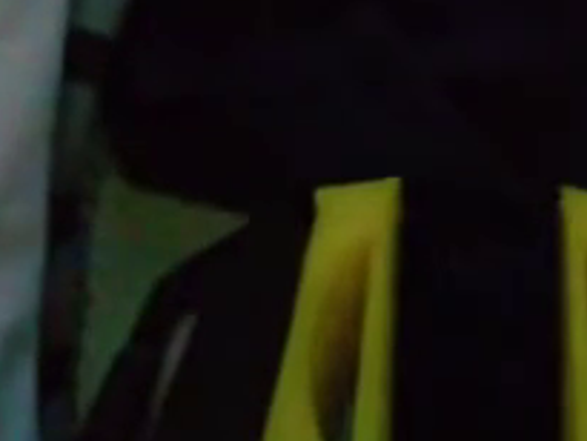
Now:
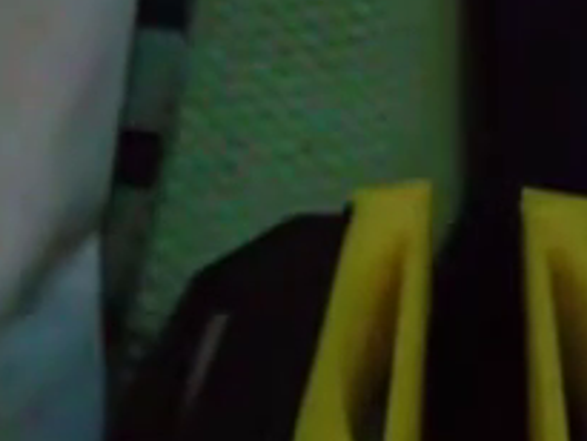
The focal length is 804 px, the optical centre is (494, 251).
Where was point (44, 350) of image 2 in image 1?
out of view
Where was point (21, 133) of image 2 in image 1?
out of view
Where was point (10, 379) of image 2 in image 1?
out of view
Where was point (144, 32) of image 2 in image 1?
out of view
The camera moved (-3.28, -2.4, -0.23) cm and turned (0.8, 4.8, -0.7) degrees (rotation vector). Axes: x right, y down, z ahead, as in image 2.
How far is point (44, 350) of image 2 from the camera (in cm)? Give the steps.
Same point in image 1: out of view, so can't triangulate
Depth: about 14.6 cm
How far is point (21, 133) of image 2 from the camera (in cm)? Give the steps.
Same point in image 1: out of view, so can't triangulate
Depth: about 14.6 cm
